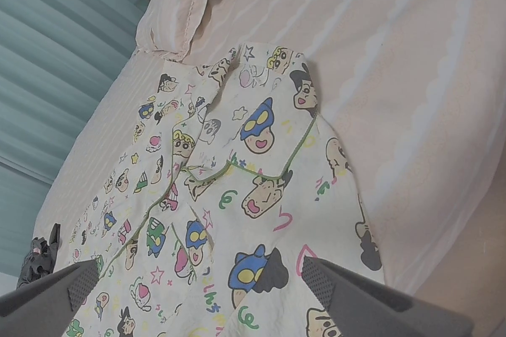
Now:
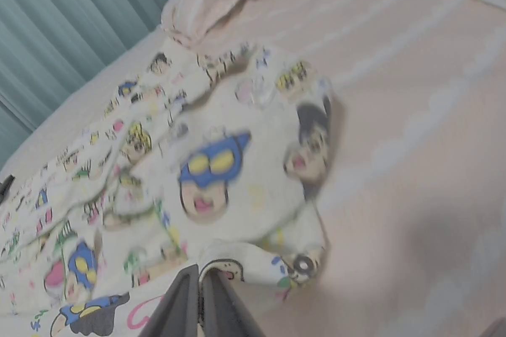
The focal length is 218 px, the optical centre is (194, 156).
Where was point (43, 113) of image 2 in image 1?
[55, 164]
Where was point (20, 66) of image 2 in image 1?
[20, 129]
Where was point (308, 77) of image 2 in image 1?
[287, 55]
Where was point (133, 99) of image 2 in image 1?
[157, 117]
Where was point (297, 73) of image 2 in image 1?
[279, 55]
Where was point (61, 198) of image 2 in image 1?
[131, 210]
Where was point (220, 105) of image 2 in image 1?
[234, 95]
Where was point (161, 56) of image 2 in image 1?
[165, 77]
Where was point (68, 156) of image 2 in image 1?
[116, 180]
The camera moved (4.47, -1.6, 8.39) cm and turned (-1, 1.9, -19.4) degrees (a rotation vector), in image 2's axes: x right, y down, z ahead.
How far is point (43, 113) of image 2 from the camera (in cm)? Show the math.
Same point in image 1: (55, 164)
Lens distortion: too large to triangulate
Estimated depth ≈ 153.0 cm
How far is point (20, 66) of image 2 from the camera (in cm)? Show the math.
Same point in image 1: (20, 129)
Lens distortion: too large to triangulate
Estimated depth ≈ 129.2 cm
